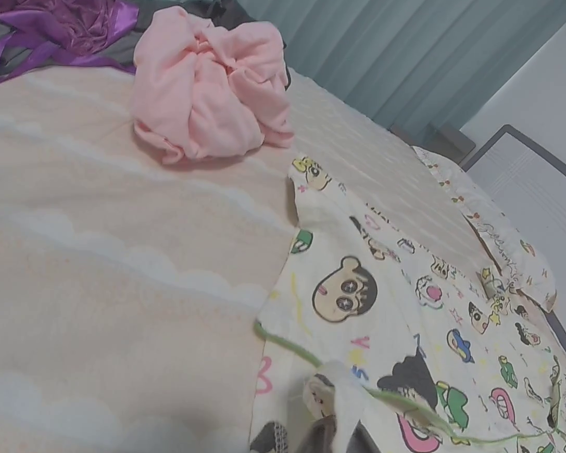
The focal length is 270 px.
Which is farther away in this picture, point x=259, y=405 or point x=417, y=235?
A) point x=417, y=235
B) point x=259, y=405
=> A
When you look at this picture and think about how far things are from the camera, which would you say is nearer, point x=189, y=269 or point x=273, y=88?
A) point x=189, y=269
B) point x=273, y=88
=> A
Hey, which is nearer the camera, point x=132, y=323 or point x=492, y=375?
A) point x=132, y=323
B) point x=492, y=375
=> A
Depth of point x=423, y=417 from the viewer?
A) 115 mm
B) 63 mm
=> A
